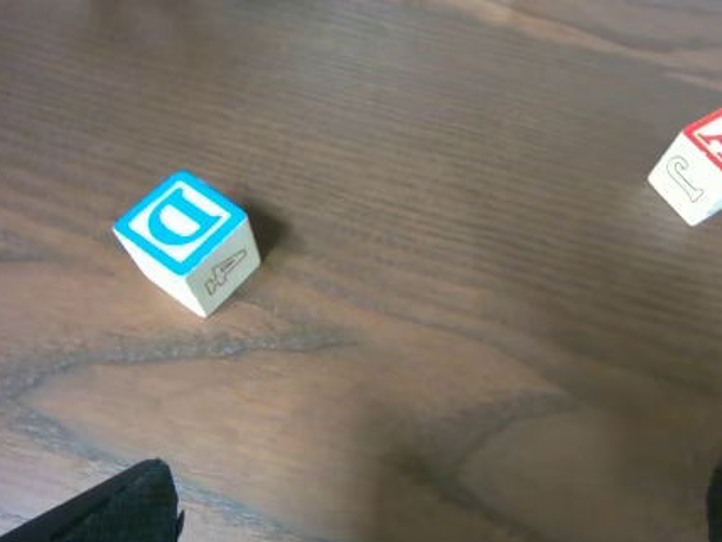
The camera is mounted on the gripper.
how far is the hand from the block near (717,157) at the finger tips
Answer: 18.1cm
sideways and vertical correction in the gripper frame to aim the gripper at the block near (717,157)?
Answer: 10.8cm to the right, 3.5cm up
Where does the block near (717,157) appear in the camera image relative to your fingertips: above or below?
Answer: above
